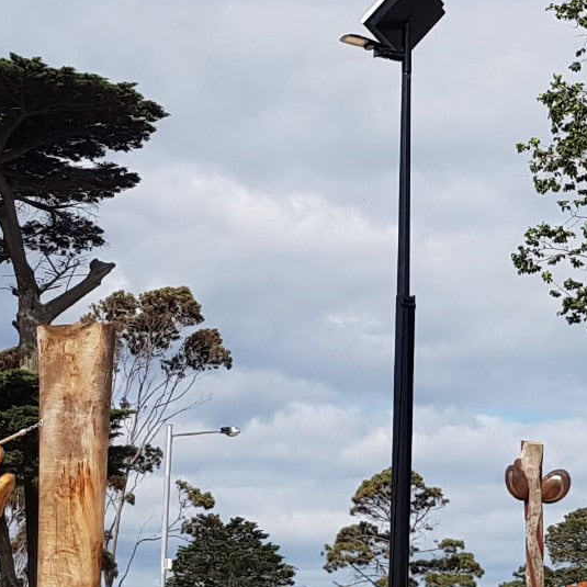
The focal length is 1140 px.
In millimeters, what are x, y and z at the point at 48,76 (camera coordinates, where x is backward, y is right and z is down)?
(-25986, -5471, -4854)

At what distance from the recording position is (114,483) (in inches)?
1332

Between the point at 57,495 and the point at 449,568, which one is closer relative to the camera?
the point at 57,495

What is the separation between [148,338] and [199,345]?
1.52m

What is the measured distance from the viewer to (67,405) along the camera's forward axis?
6.72 m

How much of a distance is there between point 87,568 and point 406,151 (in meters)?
5.92

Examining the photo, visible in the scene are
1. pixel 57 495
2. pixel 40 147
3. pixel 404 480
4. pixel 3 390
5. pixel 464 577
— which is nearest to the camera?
pixel 57 495

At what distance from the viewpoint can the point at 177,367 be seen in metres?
34.1

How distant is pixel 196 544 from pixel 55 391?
2815cm

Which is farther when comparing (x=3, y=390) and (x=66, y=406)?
(x=3, y=390)

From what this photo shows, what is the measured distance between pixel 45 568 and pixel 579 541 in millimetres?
36460

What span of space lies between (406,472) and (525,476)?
31.6 ft

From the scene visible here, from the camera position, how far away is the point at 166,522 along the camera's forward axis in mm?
23825

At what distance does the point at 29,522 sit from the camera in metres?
24.1

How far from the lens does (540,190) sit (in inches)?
656

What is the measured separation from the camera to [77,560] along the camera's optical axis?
6621mm

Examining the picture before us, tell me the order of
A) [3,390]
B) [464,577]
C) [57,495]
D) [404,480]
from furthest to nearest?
[464,577]
[3,390]
[404,480]
[57,495]

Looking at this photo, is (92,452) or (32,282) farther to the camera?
(32,282)

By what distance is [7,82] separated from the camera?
26310mm

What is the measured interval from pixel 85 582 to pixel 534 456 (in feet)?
45.6

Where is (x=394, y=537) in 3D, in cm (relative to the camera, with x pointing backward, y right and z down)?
(-1013, 90, 218)

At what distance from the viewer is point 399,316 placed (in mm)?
10678

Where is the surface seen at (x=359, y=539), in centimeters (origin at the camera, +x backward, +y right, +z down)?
(-3524, 205, 764)
